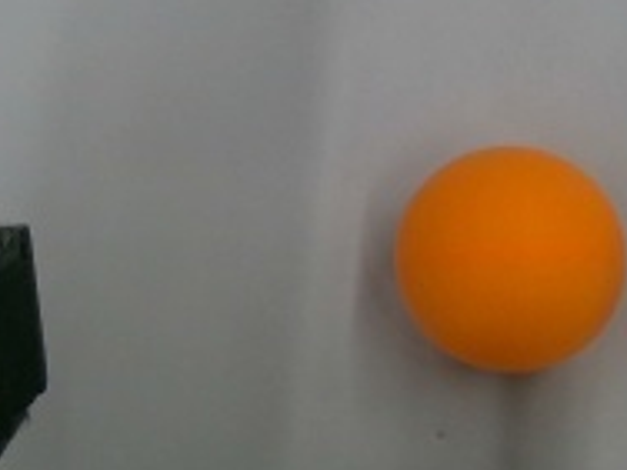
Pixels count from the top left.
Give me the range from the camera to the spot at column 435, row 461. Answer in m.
0.150 m
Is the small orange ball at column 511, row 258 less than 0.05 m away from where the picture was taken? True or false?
false
